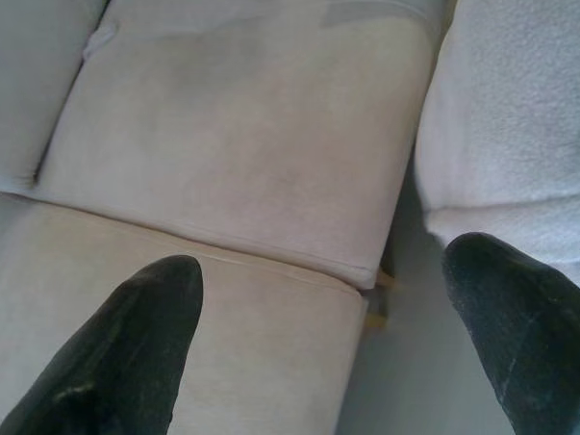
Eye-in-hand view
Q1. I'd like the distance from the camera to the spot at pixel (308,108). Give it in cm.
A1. approx. 42.3 cm

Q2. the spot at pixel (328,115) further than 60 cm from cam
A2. no

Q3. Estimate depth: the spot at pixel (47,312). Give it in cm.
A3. approx. 50.9 cm

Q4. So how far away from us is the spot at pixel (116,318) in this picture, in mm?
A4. approx. 69 mm

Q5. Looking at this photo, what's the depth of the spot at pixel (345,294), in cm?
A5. approx. 38.8 cm

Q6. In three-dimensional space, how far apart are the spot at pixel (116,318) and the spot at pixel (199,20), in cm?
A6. approx. 54.6 cm

